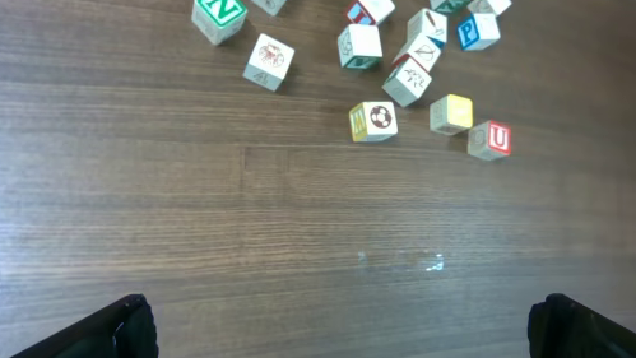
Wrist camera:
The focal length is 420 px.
What is the depth value of the green-marked cube seen at <361, 45>? Answer: 36.4cm
Which one is farther, camera-wise: the spot at pixel <418, 28> or the spot at pixel <620, 292>? Answer: the spot at pixel <620, 292>
What distance is the spot at pixel <32, 163> from the camera at? Answer: 28.9cm
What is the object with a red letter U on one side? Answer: It is a small letter block.
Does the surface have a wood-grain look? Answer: Yes, it does.
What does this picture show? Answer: Small white cubes with colored letters and pictures are scattered over a brown wood-grain surface, with two black gripper fingers at the bottom corners.
